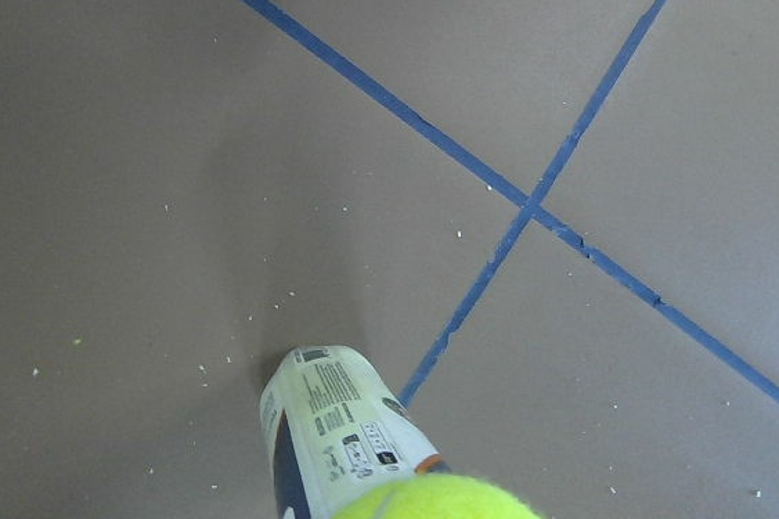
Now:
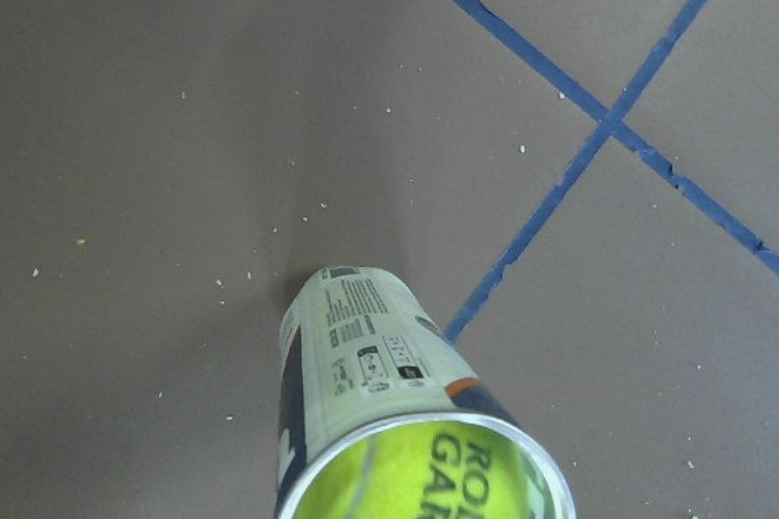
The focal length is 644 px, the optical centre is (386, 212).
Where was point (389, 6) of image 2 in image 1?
[341, 121]
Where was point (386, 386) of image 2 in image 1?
[370, 472]
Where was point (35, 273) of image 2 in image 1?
[35, 372]
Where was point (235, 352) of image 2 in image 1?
[219, 427]
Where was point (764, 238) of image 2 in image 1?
[661, 294]
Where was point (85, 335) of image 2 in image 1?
[82, 424]
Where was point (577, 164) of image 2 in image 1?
[505, 243]
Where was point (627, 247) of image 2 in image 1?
[550, 310]
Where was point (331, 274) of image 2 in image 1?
[304, 357]
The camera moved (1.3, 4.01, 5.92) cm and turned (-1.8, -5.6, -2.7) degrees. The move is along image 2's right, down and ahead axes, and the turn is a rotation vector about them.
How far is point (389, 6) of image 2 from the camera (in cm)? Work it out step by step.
In image 1: (341, 121)
Lens distortion: small
With the camera's turn undone = (341, 121) rotated by (1.8, 5.6, 2.7) degrees = (409, 100)
Disparity in y = 100 - 6 = 94 px
Pixels from centre = 100 - 212 = -112 px
Depth = (focal length · move down - pixels from centre · move ahead) / disparity = (644 · 4.01 - (-112) · 5.92) / 94 = (2582.44 - (-663.04)) / 94 = 3245.48 / 94 = 34.5 cm
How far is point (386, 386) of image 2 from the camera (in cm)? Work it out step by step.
In image 1: (370, 472)
Lens distortion: small
With the camera's turn undone = (370, 472) rotated by (1.8, 5.6, 2.7) degrees = (421, 450)
Disparity in y = 450 - 386 = 64 px
Pixels from centre = 450 - 212 = 238 px
Depth = (focal length · move down - pixels from centre · move ahead) / disparity = (644 · 4.01 - 238 · 5.92) / 64 = (2582.44 - 1408.96) / 64 = 1173.48 / 64 = 18.3 cm
